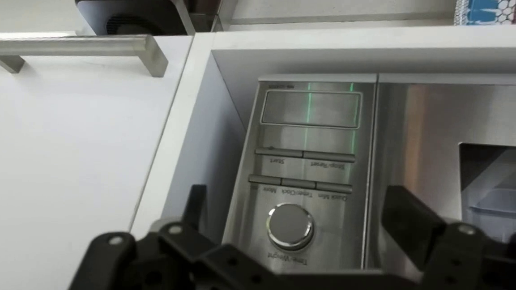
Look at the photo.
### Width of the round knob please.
0.029m.

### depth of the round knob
0.200m.

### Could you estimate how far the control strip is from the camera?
0.230m.

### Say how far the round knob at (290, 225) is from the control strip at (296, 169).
0.046m.

